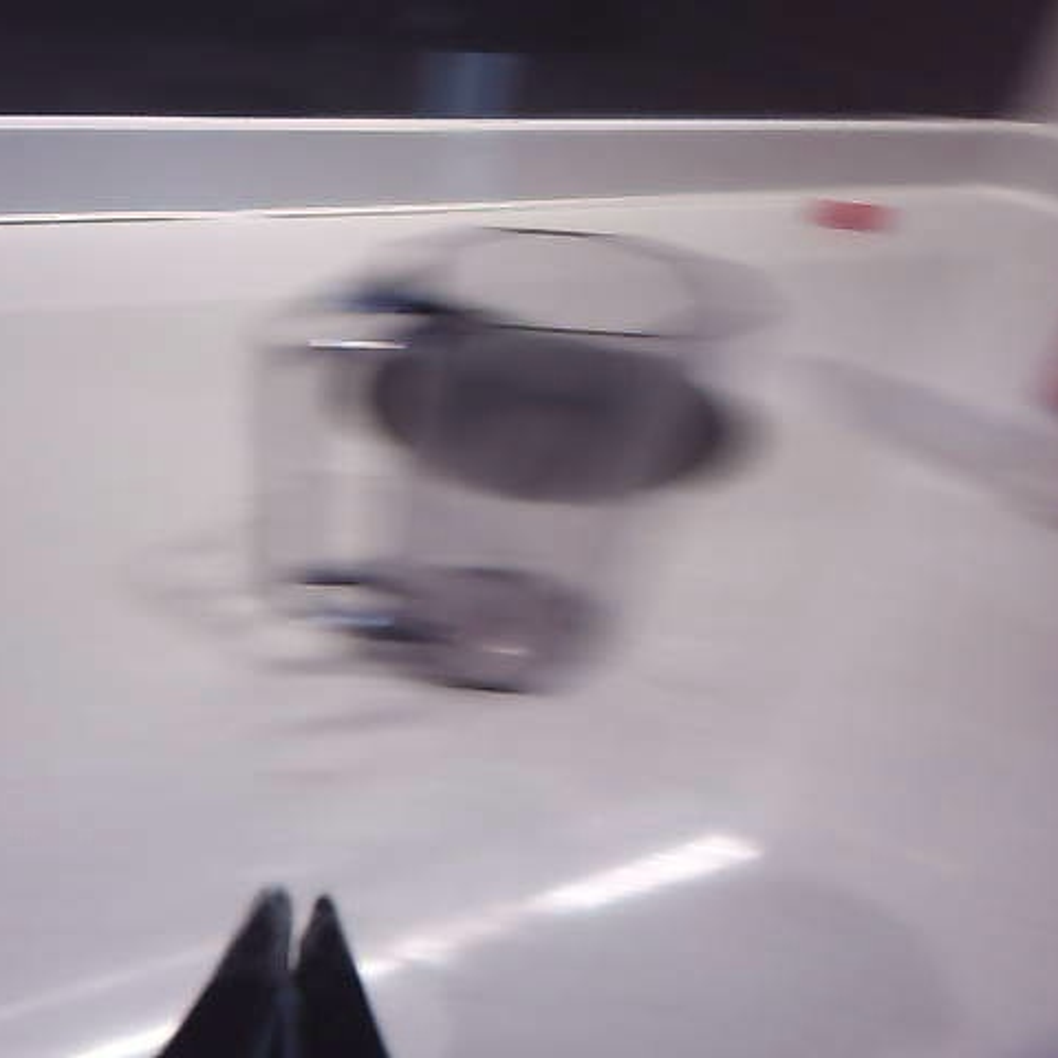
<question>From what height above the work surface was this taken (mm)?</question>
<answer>Approx. 172 millimetres.</answer>
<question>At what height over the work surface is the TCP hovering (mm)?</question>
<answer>Approx. 89 millimetres.</answer>
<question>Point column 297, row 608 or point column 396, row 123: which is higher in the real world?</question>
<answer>Point column 396, row 123.</answer>
